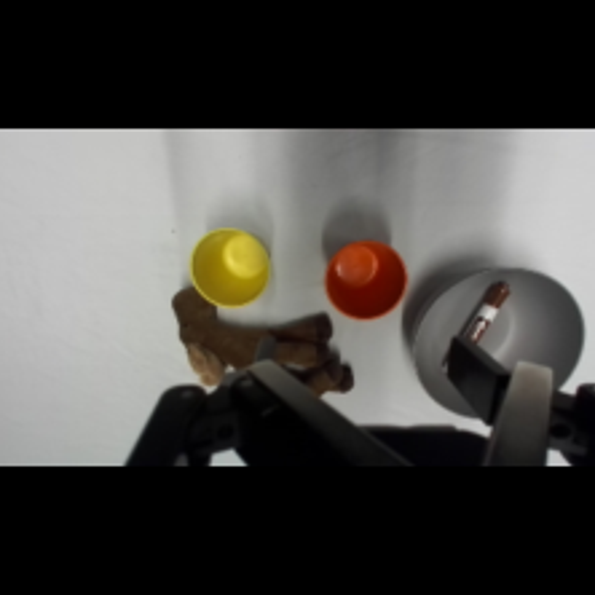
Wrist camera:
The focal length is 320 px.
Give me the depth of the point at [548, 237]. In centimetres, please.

37.0

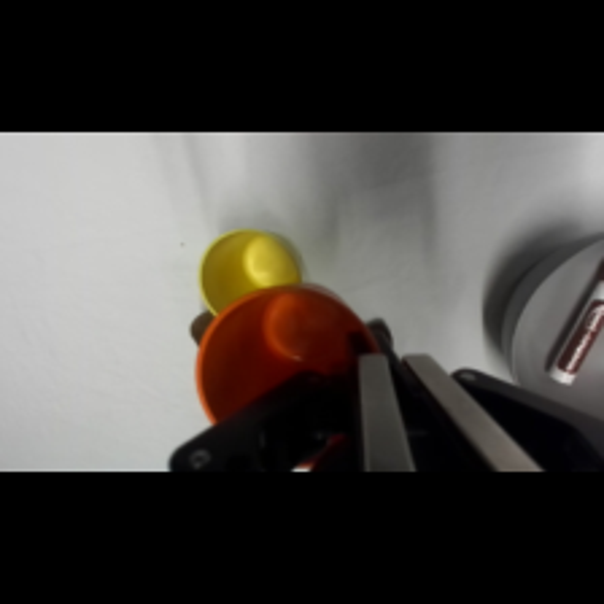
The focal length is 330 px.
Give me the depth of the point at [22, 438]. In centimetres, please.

41.9

